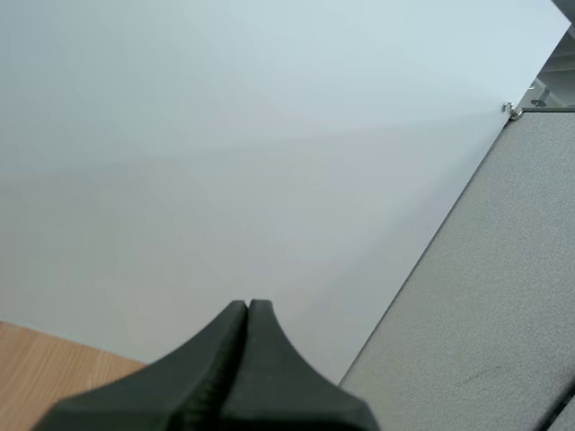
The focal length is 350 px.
Out of the point at (164, 67) and the grey panel at (485, 296), which is closer in? -> the point at (164, 67)
Please give distance of the grey panel at (485, 296) from the point at (56, 282). -> ~59.6 cm
Roughly how far is the point at (299, 132) from the point at (220, 163) in the actual scene? -> ~11.8 cm
